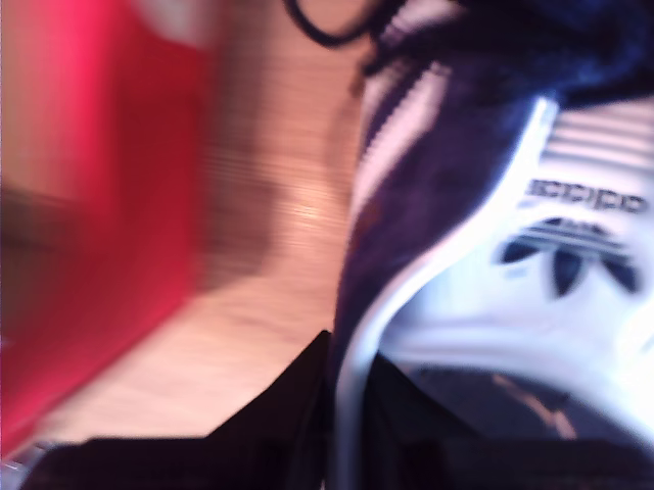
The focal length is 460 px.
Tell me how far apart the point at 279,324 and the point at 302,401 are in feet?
0.396

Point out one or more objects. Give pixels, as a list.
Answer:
- blue shoe (460, 204)

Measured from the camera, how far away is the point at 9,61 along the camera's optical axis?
19.2cm

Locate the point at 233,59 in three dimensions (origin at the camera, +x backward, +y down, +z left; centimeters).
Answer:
(-17.8, -7.1, 3.8)

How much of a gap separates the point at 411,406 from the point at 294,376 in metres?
0.026

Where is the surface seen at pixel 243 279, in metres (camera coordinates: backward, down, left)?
(-0.207, 0.015, 0.040)

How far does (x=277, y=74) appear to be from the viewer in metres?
0.175

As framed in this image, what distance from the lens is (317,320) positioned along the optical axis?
20.3 cm

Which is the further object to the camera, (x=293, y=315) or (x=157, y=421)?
(x=157, y=421)

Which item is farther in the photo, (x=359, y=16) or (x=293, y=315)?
(x=293, y=315)

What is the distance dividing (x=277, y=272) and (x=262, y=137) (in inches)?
2.26

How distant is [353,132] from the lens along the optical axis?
0.174 m

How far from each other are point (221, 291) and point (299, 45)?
0.110 meters

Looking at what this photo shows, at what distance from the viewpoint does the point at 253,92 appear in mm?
180

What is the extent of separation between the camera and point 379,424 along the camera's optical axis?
0.086m

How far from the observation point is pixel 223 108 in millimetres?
185

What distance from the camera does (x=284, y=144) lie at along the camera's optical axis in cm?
18.3

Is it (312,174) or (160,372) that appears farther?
(160,372)
